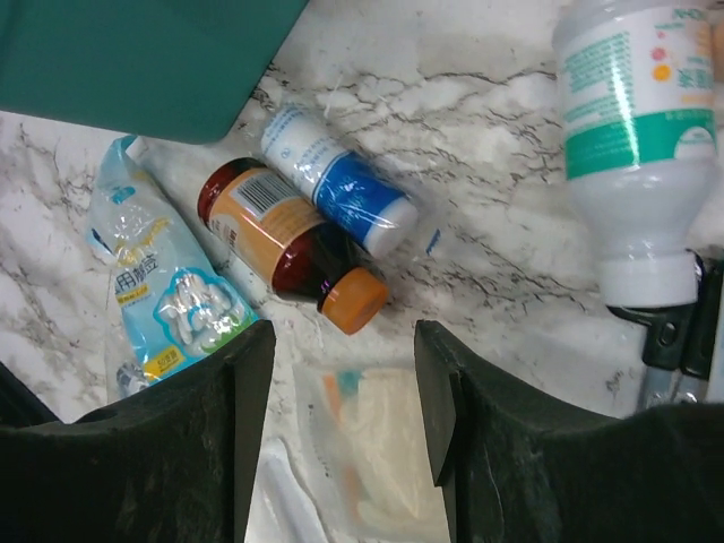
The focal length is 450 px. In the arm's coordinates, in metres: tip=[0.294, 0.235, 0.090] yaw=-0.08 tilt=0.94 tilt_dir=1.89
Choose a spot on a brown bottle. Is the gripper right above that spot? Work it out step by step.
Brown bottle: at (298, 251)
Going straight down, the gripper lands at: (421, 305)
Offset right in the image ≈ -0.041 m
Offset up in the image ≈ 0.026 m
Image right, in the arm's axes = (cos(yaw), sin(yaw)) = (cos(-0.08), sin(-0.08)) = (0.997, -0.080)
Image up, in the arm's axes = (-sin(yaw), cos(yaw)) = (0.080, 0.997)
Move = offset right × image right + offset up × image up = -0.041 × (0.997, -0.080) + 0.026 × (0.080, 0.997) = (-0.039, 0.029) m
Target = tip + move = (0.294, 0.235) + (-0.039, 0.029) = (0.255, 0.264) m
Distance to move = √((-0.039)² + 0.029²) = 0.049 m
Lined up (within 0.02 m)? 0.049 ≥ 0.02, so no
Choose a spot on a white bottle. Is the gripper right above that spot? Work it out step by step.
White bottle: at (635, 57)
Going straight down, the gripper lands at: (421, 305)
Offset right in the image ≈ 0.086 m
Offset up in the image ≈ 0.081 m
Image right, in the arm's axes = (cos(yaw), sin(yaw)) = (cos(-0.08), sin(-0.08)) = (0.997, -0.080)
Image up, in the arm's axes = (-sin(yaw), cos(yaw)) = (0.080, 0.997)
Move = offset right × image right + offset up × image up = 0.086 × (0.997, -0.080) + 0.081 × (0.080, 0.997) = (0.092, 0.074) m
Target = tip + move = (0.294, 0.235) + (0.092, 0.074) = (0.386, 0.309) m
Distance to move = √(0.092² + 0.074²) = 0.118 m
Lined up (within 0.02 m)? 0.118 ≥ 0.02, so no
